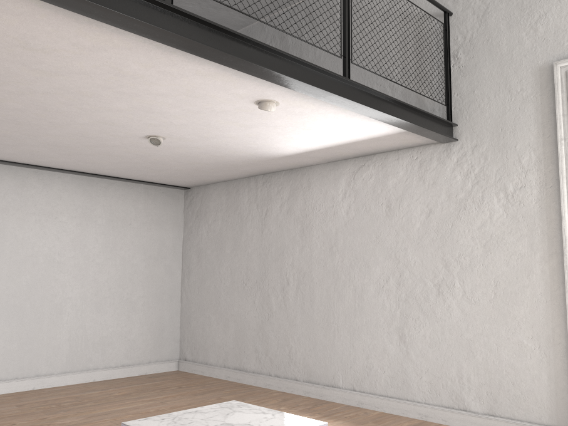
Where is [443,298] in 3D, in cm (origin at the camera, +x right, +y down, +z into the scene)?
(140, 75, 485)

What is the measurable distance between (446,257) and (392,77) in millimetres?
1868

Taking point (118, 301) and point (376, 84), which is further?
point (118, 301)

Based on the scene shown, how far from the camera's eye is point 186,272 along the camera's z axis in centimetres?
760

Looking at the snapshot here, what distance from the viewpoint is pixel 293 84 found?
11.5 ft

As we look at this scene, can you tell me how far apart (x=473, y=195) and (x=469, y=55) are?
1.26m

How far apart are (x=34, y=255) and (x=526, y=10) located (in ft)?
18.2

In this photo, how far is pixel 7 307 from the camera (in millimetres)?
6066

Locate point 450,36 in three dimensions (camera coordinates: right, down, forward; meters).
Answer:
(1.52, -1.61, 5.03)

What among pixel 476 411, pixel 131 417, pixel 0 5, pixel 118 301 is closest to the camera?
pixel 0 5

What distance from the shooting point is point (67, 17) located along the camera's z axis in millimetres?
2673

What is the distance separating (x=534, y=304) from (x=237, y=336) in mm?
3586

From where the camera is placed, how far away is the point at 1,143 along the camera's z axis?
5245 mm

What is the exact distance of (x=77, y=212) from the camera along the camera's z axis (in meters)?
6.69

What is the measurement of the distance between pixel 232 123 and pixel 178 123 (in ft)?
1.41

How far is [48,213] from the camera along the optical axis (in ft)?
21.2

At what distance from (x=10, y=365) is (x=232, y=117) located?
12.8 feet

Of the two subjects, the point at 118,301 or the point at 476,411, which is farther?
the point at 118,301

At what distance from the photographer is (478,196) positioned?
4.71 m

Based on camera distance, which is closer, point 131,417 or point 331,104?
point 331,104

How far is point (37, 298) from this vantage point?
6292mm

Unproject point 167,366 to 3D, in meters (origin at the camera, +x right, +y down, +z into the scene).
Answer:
(-1.53, 2.02, 7.38)

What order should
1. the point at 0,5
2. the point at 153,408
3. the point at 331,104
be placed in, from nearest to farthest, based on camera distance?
the point at 0,5 < the point at 331,104 < the point at 153,408
